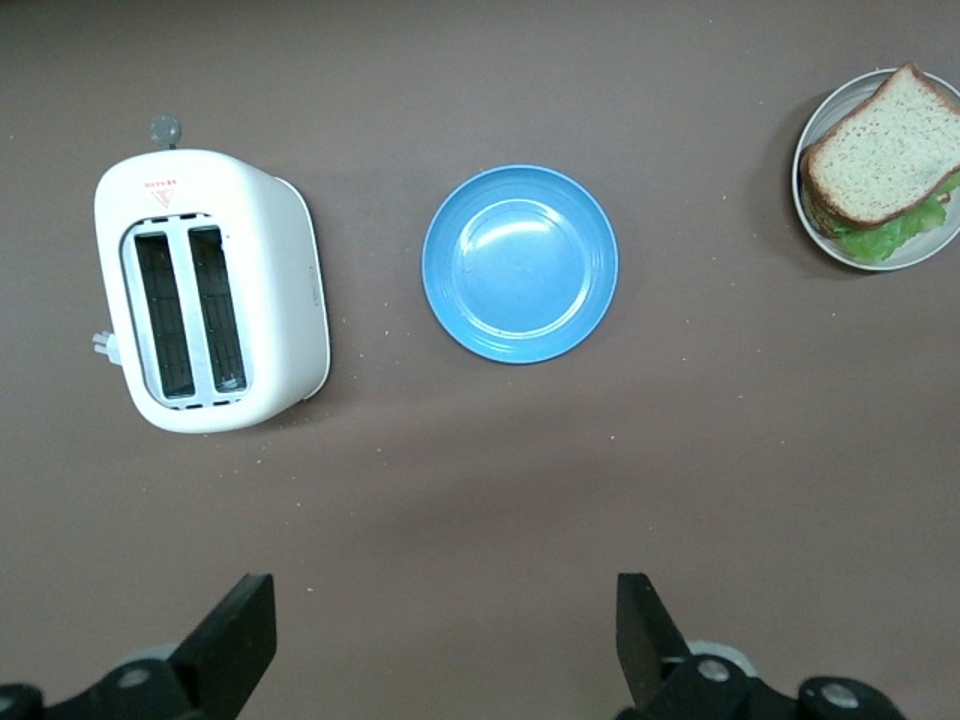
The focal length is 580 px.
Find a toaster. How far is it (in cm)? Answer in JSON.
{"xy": [218, 341], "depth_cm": 47.4}
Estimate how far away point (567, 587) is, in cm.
66.2
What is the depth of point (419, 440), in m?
0.64
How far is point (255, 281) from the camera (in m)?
0.45
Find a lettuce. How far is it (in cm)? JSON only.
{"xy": [875, 243], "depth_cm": 58.3}
